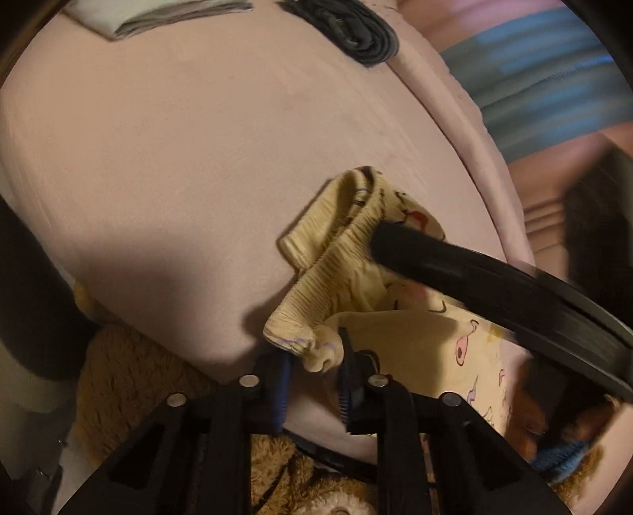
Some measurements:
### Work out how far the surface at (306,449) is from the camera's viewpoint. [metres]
0.111

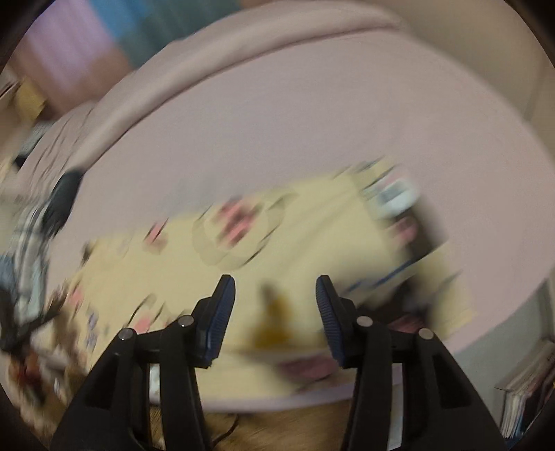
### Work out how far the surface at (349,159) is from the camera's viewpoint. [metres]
0.172

